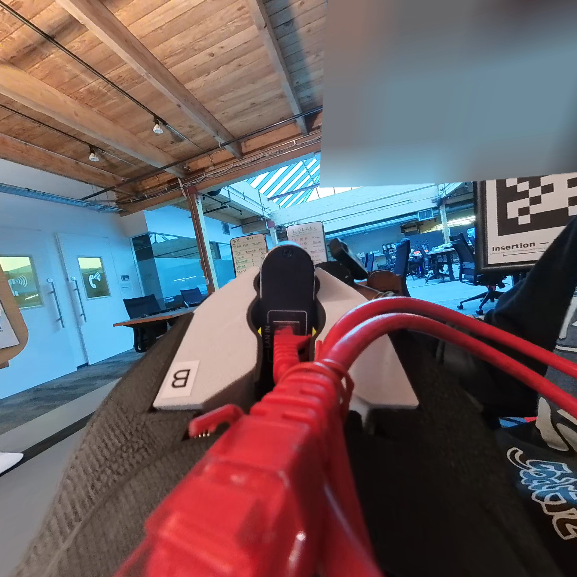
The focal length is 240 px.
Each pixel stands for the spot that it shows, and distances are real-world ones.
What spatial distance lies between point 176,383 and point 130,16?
11.641 ft

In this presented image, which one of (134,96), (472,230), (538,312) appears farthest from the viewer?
(472,230)

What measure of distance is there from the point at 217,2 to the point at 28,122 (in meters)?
2.88

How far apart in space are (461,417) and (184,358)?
77mm

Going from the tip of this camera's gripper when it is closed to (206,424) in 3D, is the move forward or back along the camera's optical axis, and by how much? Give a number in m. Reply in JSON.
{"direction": "back", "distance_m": 0.086}

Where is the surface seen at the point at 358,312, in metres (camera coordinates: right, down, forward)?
(0.023, 0.008, 0.080)

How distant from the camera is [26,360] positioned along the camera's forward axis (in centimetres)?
356.1

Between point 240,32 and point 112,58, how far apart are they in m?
1.36

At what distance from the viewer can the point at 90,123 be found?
10.022ft

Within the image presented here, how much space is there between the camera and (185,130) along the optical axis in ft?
12.62

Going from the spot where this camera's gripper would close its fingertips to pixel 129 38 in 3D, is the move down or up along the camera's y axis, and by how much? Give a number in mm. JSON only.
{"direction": "up", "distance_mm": 2348}

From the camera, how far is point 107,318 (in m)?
4.76

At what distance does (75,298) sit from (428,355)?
18.639ft

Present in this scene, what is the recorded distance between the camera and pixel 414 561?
0.04 meters

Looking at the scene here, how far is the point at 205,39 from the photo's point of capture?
2515 mm

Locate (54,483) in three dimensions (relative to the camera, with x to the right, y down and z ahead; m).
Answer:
(-0.282, 0.235, 0.291)

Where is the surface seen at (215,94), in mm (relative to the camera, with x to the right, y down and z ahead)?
(-977, -2604, 3245)

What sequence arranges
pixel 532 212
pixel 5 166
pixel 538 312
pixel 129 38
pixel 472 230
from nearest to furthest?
pixel 538 312, pixel 532 212, pixel 129 38, pixel 5 166, pixel 472 230

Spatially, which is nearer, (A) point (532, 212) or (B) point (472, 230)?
(A) point (532, 212)

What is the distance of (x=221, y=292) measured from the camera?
0.10 meters

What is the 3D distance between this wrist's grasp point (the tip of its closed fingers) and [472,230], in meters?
5.87

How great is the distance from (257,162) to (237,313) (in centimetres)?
494.7

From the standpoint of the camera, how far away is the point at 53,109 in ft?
8.78

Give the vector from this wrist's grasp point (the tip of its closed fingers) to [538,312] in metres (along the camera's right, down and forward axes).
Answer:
(0.294, 0.037, 0.141)

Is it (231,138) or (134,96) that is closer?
(134,96)

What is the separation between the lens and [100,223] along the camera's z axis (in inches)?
193.52

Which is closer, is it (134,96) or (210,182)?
(134,96)
